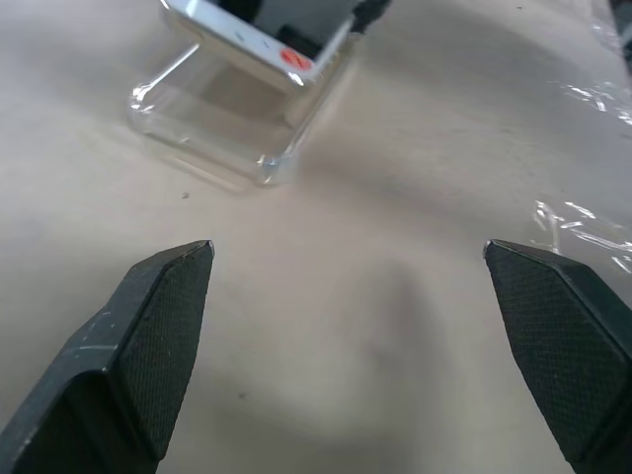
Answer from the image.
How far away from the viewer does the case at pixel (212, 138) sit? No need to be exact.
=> 14cm
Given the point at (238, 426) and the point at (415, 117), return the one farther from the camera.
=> the point at (415, 117)
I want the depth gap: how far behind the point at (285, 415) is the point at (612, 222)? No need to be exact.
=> 8cm
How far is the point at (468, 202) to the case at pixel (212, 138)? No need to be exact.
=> 10cm
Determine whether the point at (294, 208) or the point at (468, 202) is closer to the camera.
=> the point at (294, 208)
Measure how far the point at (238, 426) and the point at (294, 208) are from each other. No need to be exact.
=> 7cm
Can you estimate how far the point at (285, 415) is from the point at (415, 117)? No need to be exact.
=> 14cm
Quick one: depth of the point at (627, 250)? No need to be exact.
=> 16cm
